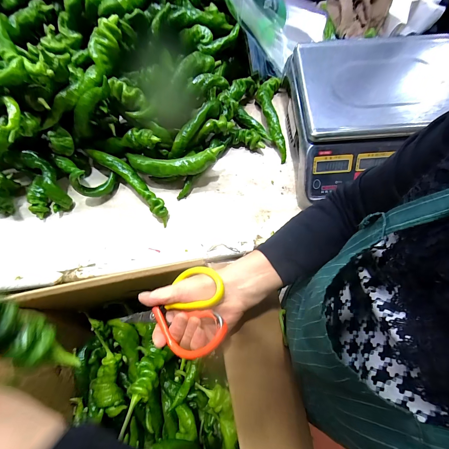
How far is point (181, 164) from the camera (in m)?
0.459
